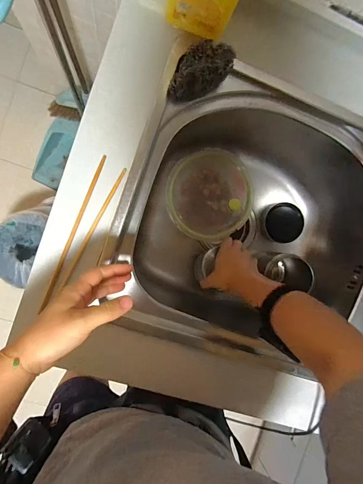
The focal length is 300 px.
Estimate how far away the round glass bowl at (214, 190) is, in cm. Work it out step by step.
Edges: (209, 148), (210, 245)
True size ≈ 19.8 cm
Size in the image = sqrt((210 - 209)^2 + (245 - 148)^2) = 97 px
Depth = focal length * true size / size in the image = 300 * 19.8 / 97 = 61.2 cm
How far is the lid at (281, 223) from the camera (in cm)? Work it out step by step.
Edges: (284, 202), (284, 243)
True size ≈ 9.1 cm
Size in the image = 243 - 202 = 41 px
Depth = focal length * true size / size in the image = 300 * 9.1 / 41 = 66.6 cm
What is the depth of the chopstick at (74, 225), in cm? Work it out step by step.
Edges: (104, 155), (41, 311)
True size ≈ 23.3 cm
Size in the image = sqrt((104 - 41)^2 + (311 - 155)^2) = 168 px
Depth = focal length * true size / size in the image = 300 * 23.3 / 168 = 41.6 cm
